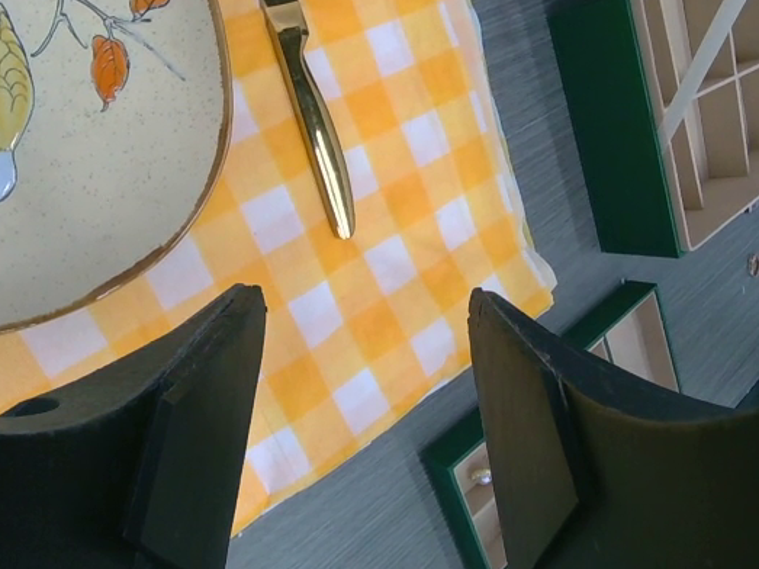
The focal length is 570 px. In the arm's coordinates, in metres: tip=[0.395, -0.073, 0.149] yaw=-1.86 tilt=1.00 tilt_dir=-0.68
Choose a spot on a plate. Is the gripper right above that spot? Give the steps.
Plate: at (71, 76)
Going straight down, the gripper lands at: (223, 270)
Offset right in the image ≈ -0.062 m
Offset up in the image ≈ 0.076 m
Image right, in the arm's axes = (cos(yaw), sin(yaw)) = (cos(-1.86), sin(-1.86)) = (-0.285, -0.958)
Image up, in the arm's axes = (-sin(yaw), cos(yaw)) = (0.958, -0.285)
Move = offset right · image right + offset up · image up = -0.062 · (-0.285, -0.958) + 0.076 · (0.958, -0.285) = (0.090, 0.038) m
New position = tip + move = (0.395, -0.073) + (0.090, 0.038) = (0.485, -0.035) m
Distance to move = √(0.090² + 0.038²) = 0.098 m
Lined up (within 0.02 m)? 0.098 ≥ 0.02, so no
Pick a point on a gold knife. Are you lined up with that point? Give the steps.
Gold knife: at (286, 25)
Going straight down, the gripper lands at: (223, 270)
Offset right in the image ≈ 0.028 m
Offset up in the image ≈ 0.115 m
Image right, in the arm's axes = (cos(yaw), sin(yaw)) = (cos(-1.86), sin(-1.86)) = (-0.285, -0.958)
Image up, in the arm's axes = (-sin(yaw), cos(yaw)) = (0.958, -0.285)
Move = offset right · image right + offset up · image up = 0.028 · (-0.285, -0.958) + 0.115 · (0.958, -0.285) = (0.102, -0.060) m
New position = tip + move = (0.395, -0.073) + (0.102, -0.060) = (0.497, -0.133) m
Distance to move = √(0.102² + (-0.060)²) = 0.118 m
Lined up (within 0.02 m)? 0.118 ≥ 0.02, so no
